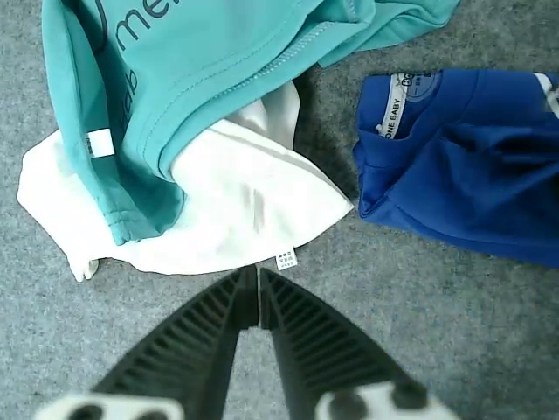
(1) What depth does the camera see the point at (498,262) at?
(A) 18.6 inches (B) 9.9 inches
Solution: B
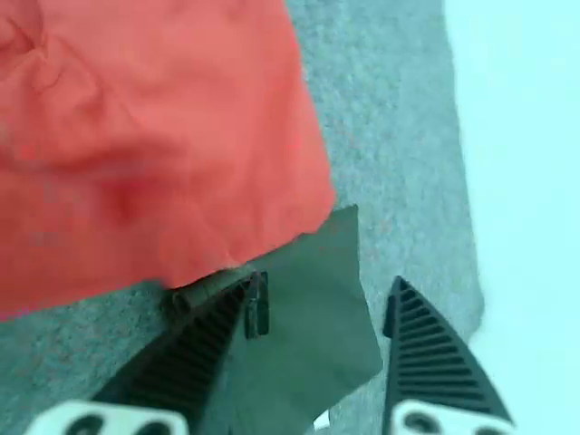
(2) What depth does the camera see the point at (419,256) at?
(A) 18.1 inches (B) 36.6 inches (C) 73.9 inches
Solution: A
